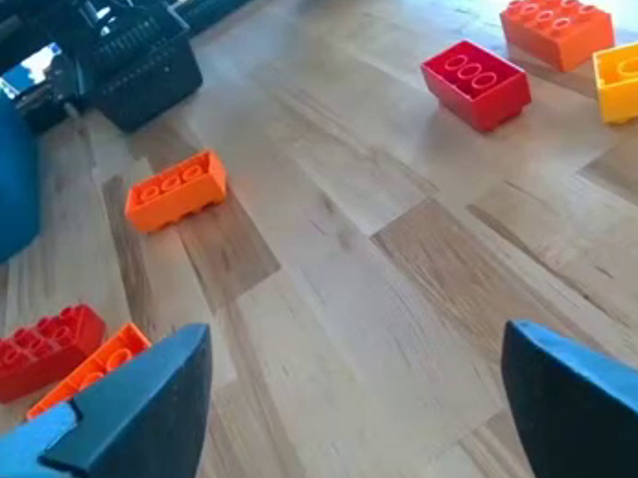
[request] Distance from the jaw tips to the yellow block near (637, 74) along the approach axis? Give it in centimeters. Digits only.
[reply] 18.4
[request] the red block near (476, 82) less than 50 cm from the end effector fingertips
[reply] Yes
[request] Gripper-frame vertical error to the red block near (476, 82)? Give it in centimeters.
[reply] 2.3 up
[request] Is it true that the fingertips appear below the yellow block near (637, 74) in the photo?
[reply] Yes
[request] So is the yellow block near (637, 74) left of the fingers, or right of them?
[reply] right
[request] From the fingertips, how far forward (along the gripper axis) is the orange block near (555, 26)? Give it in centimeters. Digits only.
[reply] 25.7
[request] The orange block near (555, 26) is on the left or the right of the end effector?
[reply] right
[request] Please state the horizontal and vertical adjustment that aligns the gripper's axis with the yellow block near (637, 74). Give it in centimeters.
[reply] 13.9 to the right / 3.2 up
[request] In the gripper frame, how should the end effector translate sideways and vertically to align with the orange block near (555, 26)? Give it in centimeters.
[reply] 12.8 to the right / 5.1 up
